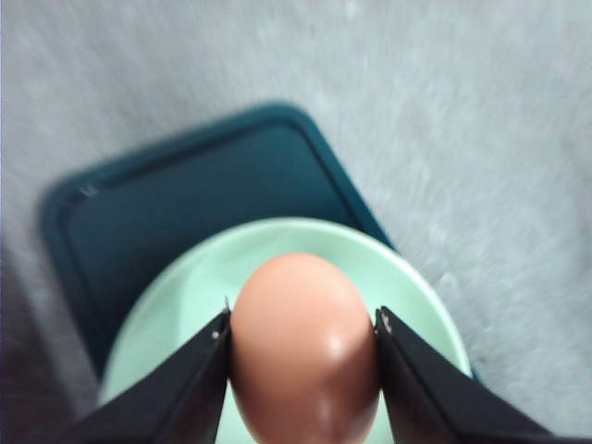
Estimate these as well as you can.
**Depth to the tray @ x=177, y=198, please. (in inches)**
about 9 in

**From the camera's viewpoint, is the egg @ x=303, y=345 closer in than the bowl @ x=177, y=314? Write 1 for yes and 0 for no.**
1

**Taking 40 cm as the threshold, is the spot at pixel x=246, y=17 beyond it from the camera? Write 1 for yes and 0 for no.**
0

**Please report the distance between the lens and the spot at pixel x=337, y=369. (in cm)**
about 10 cm

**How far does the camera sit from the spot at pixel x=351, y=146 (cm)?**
about 27 cm

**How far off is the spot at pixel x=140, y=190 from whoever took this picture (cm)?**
about 24 cm

